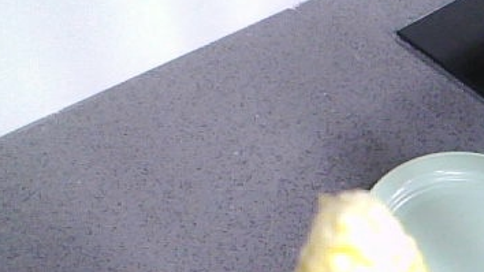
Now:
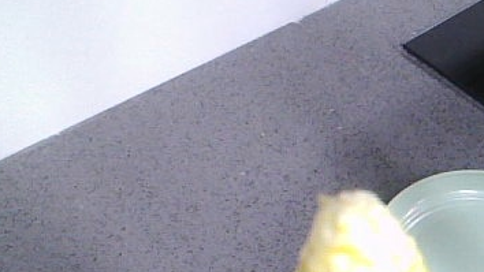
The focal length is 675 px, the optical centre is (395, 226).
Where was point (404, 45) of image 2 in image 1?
[398, 32]
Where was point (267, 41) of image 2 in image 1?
[263, 27]
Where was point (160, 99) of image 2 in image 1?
[157, 80]
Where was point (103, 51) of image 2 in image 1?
[101, 32]
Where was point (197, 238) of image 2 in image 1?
[190, 214]
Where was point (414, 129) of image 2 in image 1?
[406, 113]
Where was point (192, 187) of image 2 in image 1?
[186, 166]
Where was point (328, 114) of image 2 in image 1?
[322, 97]
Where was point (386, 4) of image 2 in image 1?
out of view
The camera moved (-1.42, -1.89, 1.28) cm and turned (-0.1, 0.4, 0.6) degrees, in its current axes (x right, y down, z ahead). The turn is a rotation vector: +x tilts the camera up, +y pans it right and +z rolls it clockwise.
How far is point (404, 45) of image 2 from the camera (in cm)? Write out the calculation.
In image 1: (398, 32)
Lens distortion: small
Corrected for the turn = (398, 32) rotated by (0.1, -0.4, -0.6) degrees = (391, 31)
Disparity in y = 31 - 45 = -14 px
Pixels from centre = 31 - 226 = -195 px
Depth = (focal length * move down - pixels from centre * move ahead) / disparity = (675 * (-1.89) - (-195) * 1.28) / (-14) = (-1275.75 - (-249.6)) / (-14) = -1026.15 / (-14) = 73.3 cm
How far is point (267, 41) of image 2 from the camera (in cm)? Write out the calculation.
In image 1: (263, 27)
Lens distortion: small
Corrected for the turn = (263, 27) rotated by (0.1, -0.4, -0.6) degrees = (256, 27)
Disparity in y = 27 - 41 = -14 px
Pixels from centre = 27 - 226 = -199 px
Depth = (focal length * move down - pixels from centre * move ahead) / disparity = (675 * (-1.89) - (-199) * 1.28) / (-14) = (-1275.75 - (-254.72)) / (-14) = -1021.03 / (-14) = 72.9 cm
